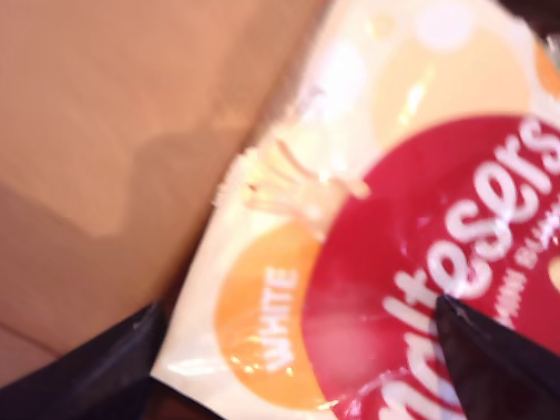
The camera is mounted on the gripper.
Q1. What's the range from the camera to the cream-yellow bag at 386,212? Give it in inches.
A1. 4.8 inches.

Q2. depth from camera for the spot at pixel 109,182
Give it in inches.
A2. 5.7 inches.

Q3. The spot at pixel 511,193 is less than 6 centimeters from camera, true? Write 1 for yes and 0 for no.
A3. 0

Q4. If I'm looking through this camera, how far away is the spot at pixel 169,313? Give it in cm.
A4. 13.3 centimeters.

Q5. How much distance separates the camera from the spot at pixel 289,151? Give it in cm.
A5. 12.1 centimeters.

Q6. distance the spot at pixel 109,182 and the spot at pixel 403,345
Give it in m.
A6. 0.092 meters.

